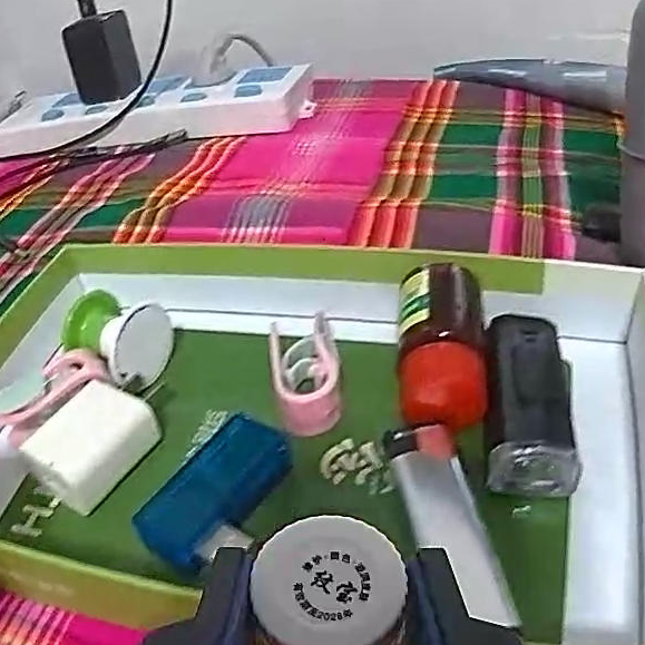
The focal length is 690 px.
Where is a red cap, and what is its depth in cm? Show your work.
Location: (441, 377)
Edges: (400, 385), (486, 385)
Span in the image = 486 - 400 = 86 px
Actual span: about 2.7 cm
Distance from the camera = focal length * actual span / span in the image = 690 * 2.7 / 86 = 21.7 cm
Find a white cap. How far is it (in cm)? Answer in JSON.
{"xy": [330, 583], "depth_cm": 11.1}
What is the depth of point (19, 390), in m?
0.236
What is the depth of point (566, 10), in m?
0.513
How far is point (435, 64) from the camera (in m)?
0.575
